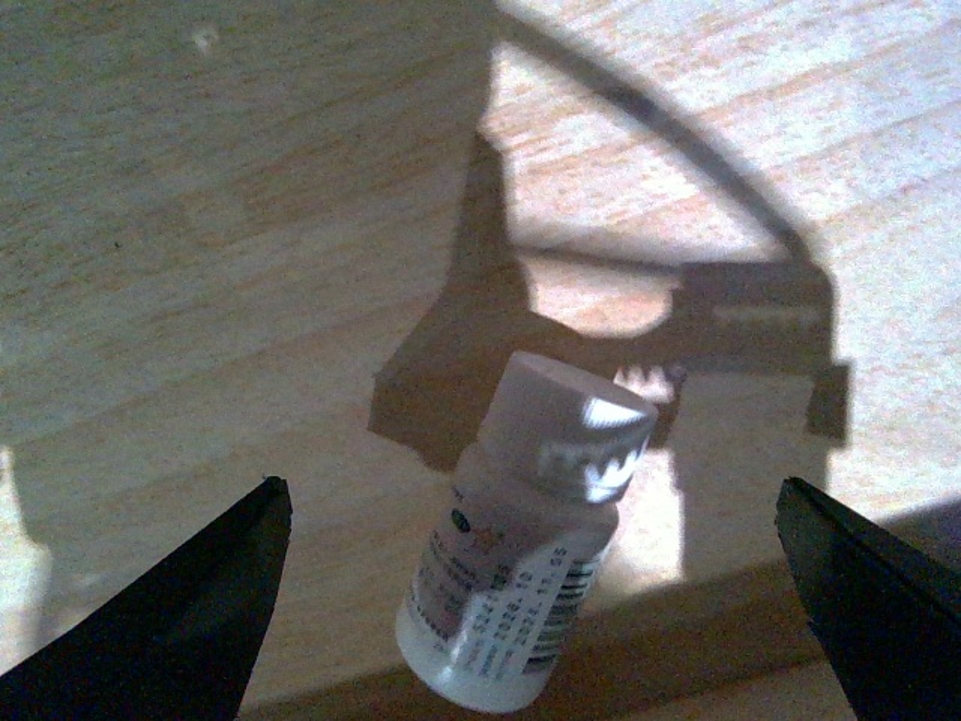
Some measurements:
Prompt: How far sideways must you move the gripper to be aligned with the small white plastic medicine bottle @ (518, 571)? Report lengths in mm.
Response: Left 2 millimetres.

